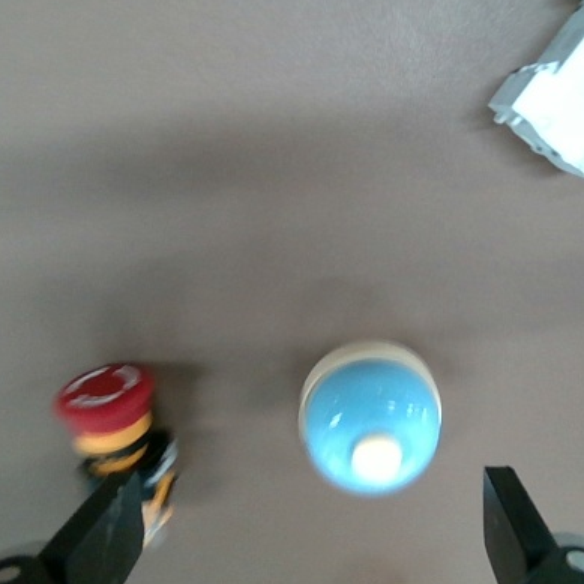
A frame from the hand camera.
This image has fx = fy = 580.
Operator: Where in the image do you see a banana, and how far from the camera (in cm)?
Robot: This photo doesn't show any banana.
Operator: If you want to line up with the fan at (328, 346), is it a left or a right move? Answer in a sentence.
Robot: This photo doesn't show any fan.
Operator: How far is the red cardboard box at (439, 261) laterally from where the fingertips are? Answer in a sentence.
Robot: I can't find the red cardboard box in this picture.
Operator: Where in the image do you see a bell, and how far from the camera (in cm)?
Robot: (371, 416), 22.8 cm
